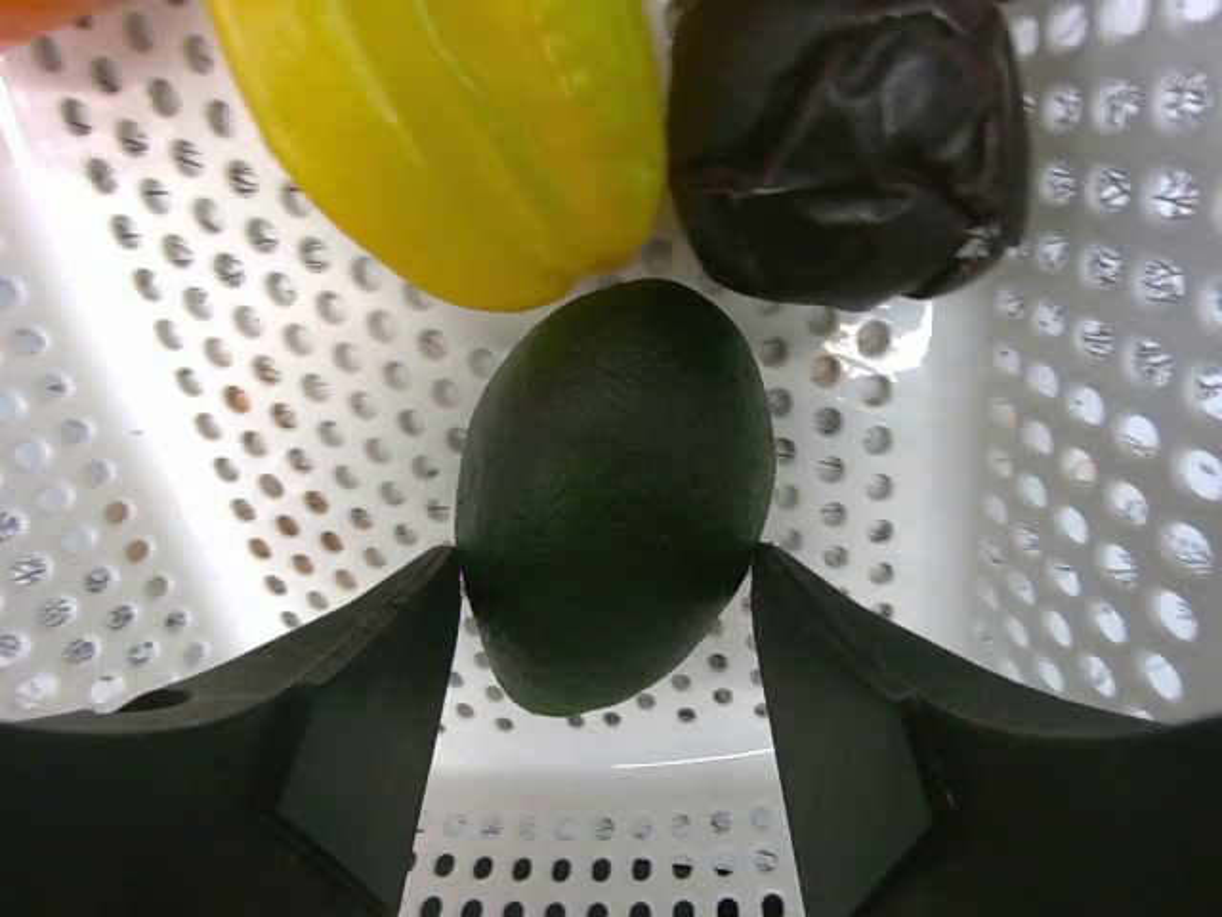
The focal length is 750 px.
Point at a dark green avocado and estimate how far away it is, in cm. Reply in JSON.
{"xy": [617, 476], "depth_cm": 11.9}
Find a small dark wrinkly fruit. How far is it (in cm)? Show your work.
Location: (850, 153)
Edge pixels: (671, 155), (1028, 155)
Size in the image = 1028 - 671 = 357 px
Real size ~ 4.8 cm
Distance from the camera = focal length * real size / size in the image = 750 * 4.8 / 357 = 10.1 cm
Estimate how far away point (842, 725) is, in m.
0.09
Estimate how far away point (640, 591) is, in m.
0.12
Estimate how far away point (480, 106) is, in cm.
10.4
